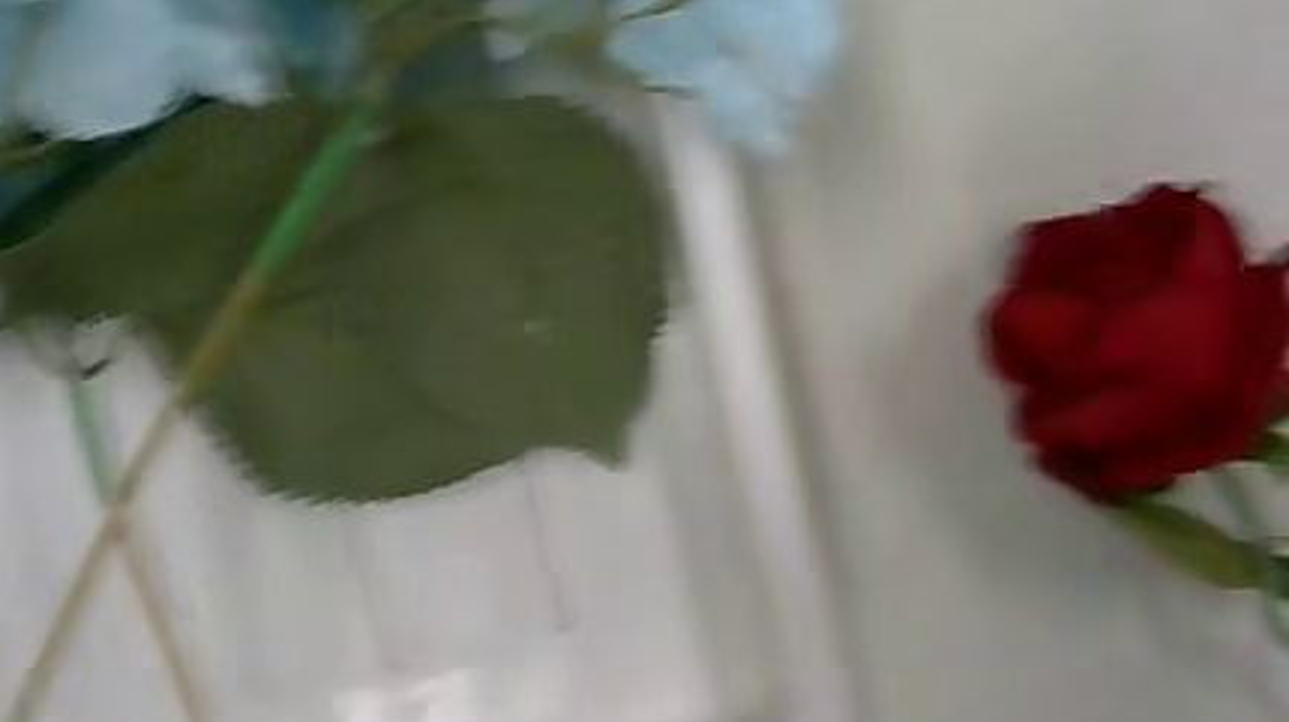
- Give me the direct distance from the red bloom at x=1146, y=340 to the leaf at x=466, y=289. Measure in centimeters. Number only.
= 17.0
- Determine whether the red bloom is narrower than 5 cm. Answer yes or no.
= no
- Please tell me the depth of the red bloom as seen from the camera. Measure in centimeters. Number only.
= 27.7
